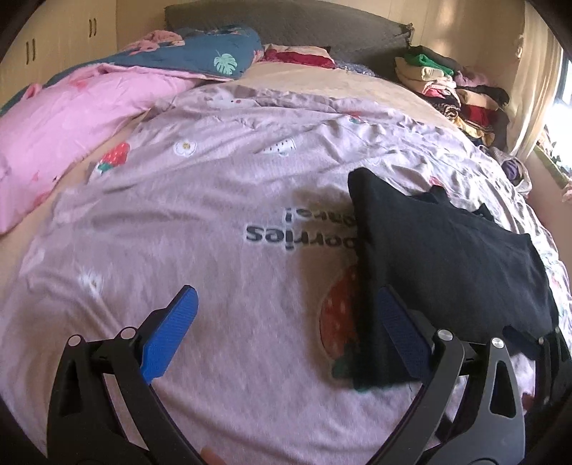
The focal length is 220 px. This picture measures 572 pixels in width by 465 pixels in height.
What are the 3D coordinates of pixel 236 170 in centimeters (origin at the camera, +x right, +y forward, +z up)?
(-6.0, 25.8, 7.1)

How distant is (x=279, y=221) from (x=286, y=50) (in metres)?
1.548

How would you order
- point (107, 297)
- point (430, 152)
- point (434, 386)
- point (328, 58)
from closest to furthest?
point (434, 386) → point (107, 297) → point (430, 152) → point (328, 58)

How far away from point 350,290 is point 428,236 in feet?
0.358

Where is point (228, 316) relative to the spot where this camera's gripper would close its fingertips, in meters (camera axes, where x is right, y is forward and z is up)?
(-0.044, 0.026, -0.033)

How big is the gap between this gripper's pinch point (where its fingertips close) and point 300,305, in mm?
49

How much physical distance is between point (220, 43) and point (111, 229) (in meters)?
0.841

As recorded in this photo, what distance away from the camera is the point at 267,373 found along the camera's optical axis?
0.132 m

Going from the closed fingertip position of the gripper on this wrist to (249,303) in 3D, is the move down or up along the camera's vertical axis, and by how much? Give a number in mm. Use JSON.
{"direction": "down", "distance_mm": 25}

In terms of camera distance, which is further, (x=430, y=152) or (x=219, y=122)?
(x=430, y=152)

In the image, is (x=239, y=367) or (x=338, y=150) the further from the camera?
(x=338, y=150)

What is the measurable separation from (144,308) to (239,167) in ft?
0.631

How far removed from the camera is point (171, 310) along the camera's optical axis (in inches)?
3.20

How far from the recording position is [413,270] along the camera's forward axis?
16.5cm

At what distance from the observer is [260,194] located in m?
0.238

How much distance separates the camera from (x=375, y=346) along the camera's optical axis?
5.08 inches

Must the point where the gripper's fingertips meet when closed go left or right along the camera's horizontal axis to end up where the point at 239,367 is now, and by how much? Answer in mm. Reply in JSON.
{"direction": "left", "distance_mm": 33}

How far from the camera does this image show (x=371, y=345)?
131 mm

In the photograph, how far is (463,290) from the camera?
153 millimetres

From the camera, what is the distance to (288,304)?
0.555ft

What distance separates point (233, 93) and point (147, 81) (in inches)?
10.69

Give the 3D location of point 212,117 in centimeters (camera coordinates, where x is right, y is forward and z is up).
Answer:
(-13.7, 36.1, 20.8)

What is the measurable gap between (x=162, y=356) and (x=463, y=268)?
26.4 cm

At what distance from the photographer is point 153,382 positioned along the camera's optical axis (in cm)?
11.0

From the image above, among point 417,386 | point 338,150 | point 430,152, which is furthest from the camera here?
point 430,152

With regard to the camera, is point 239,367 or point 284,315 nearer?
point 239,367

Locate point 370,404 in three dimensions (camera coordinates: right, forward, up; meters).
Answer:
(0.063, 0.116, -0.132)
